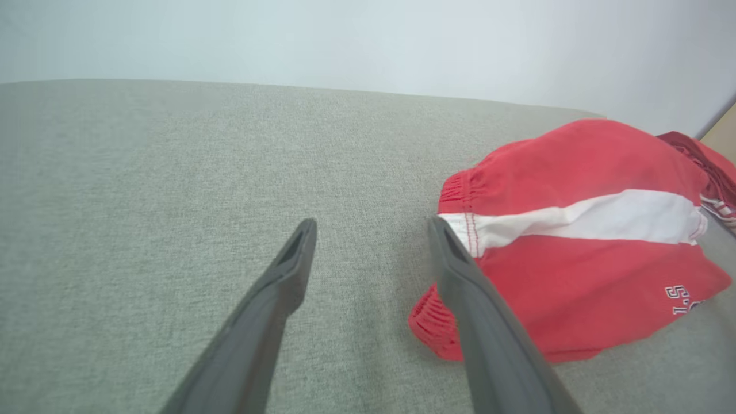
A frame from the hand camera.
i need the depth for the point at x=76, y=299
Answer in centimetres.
Depth: 13.3 cm.
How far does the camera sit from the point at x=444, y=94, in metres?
Roughly 0.607 m from the viewpoint.
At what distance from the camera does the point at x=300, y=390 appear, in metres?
Roughly 0.128 m.
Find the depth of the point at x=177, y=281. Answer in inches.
Maybe 5.8 in.
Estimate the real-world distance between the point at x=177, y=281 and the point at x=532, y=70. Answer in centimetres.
About 76.4 cm, straight-line.
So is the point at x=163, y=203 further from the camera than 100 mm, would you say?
yes
